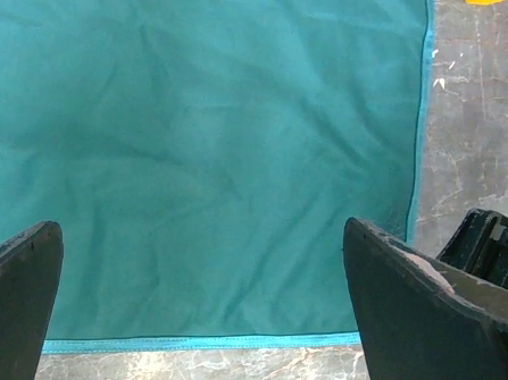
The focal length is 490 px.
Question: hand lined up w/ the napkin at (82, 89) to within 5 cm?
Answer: no

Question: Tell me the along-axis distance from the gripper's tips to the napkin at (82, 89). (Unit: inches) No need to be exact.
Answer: 6 in

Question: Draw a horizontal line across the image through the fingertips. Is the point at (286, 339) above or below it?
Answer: below

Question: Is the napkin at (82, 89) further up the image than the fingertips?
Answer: yes

